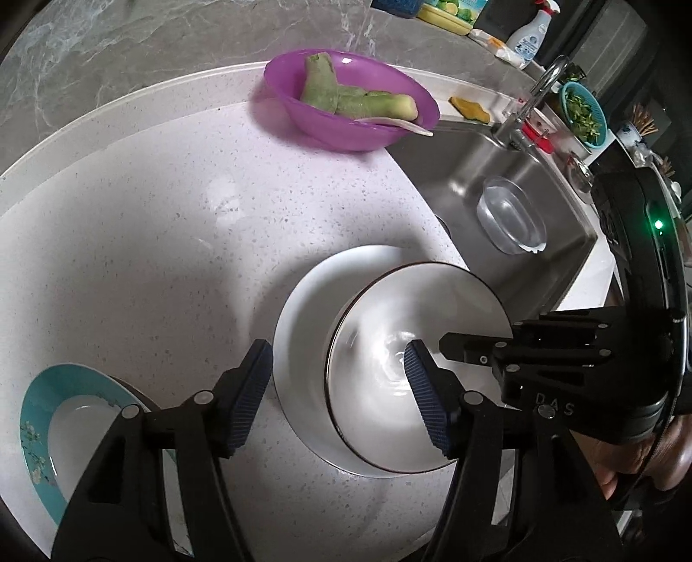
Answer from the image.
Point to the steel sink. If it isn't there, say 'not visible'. (498, 173)
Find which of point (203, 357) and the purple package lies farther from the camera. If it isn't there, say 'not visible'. not visible
